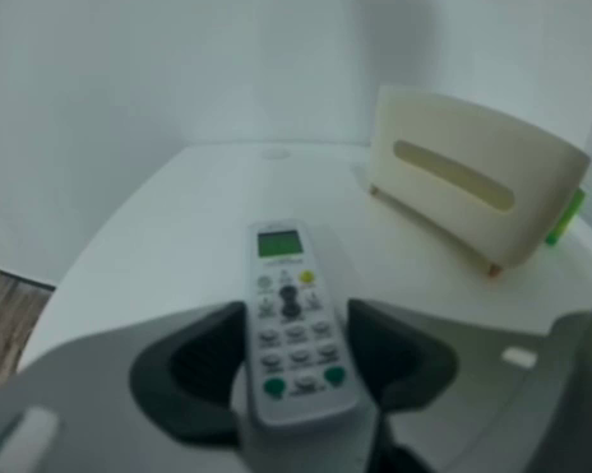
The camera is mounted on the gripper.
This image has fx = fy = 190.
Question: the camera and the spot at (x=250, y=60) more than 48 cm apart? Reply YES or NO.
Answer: NO

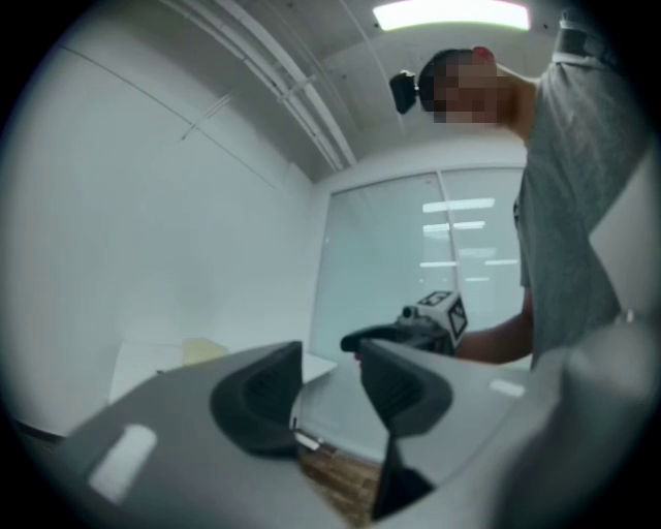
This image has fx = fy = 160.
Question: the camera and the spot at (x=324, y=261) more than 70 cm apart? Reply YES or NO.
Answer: YES

